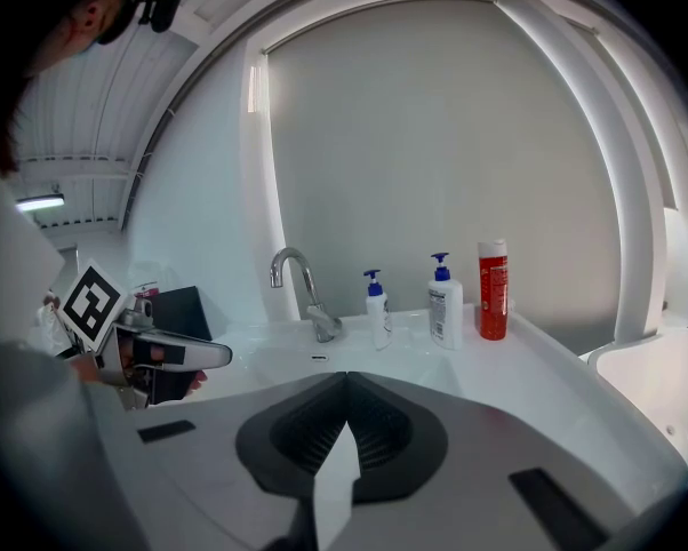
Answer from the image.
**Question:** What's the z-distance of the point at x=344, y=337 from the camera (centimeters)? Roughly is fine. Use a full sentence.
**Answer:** The camera is separated from the point at x=344, y=337 by 46 cm.

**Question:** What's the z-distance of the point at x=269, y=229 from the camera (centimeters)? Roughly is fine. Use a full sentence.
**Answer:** The camera is separated from the point at x=269, y=229 by 68 cm.

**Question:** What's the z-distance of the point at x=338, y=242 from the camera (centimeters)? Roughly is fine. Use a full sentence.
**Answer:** The camera is separated from the point at x=338, y=242 by 63 cm.

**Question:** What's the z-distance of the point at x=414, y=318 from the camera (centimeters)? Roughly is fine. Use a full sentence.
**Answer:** The camera is separated from the point at x=414, y=318 by 45 cm.

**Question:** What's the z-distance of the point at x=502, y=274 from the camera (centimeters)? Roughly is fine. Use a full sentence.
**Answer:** The camera is separated from the point at x=502, y=274 by 27 cm.

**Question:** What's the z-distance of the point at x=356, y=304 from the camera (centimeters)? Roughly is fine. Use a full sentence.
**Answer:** The camera is separated from the point at x=356, y=304 by 65 cm.

